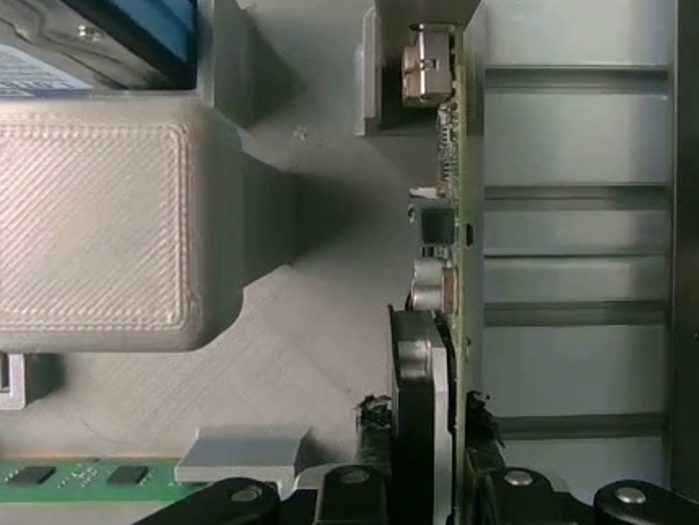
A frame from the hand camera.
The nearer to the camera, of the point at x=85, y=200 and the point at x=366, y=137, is the point at x=85, y=200.
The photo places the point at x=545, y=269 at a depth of 0.215 m.
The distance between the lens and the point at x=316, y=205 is 0.211 m.
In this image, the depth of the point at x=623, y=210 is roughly 0.212 m.
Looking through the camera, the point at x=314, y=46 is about 0.208 m away.
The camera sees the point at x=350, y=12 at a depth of 0.207 m.
